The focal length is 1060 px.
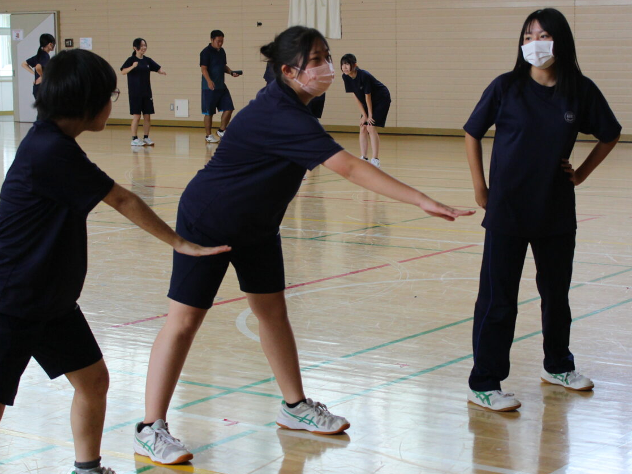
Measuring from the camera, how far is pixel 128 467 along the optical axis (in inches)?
137

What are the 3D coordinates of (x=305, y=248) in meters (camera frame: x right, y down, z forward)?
(-0.07, 0.09, 7.82)

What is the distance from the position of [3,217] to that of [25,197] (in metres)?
0.10

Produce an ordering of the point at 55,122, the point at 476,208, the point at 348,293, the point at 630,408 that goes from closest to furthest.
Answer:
the point at 55,122 → the point at 630,408 → the point at 348,293 → the point at 476,208

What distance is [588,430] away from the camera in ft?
12.5

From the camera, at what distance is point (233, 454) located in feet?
11.7

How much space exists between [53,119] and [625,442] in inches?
87.3

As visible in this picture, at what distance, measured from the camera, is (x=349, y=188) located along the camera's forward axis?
476 inches

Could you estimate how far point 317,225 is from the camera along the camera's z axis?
899 cm

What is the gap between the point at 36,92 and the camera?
330cm

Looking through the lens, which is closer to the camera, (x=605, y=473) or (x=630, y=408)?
(x=605, y=473)

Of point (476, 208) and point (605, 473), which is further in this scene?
point (476, 208)

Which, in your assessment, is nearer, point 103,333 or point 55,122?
point 55,122

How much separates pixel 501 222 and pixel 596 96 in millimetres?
616

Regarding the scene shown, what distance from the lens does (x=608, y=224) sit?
29.5 feet

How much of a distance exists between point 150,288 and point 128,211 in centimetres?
364

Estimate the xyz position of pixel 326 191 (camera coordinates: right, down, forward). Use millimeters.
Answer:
(120, -505, 11725)

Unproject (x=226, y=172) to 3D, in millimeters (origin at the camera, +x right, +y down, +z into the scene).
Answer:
(-294, -213, 3496)

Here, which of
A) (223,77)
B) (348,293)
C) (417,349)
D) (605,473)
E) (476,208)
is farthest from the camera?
(223,77)

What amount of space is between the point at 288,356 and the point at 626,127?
15.5 m

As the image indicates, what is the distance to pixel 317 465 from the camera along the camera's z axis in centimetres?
348

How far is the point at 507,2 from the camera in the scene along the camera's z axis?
61.7 ft

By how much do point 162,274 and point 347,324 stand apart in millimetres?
1811
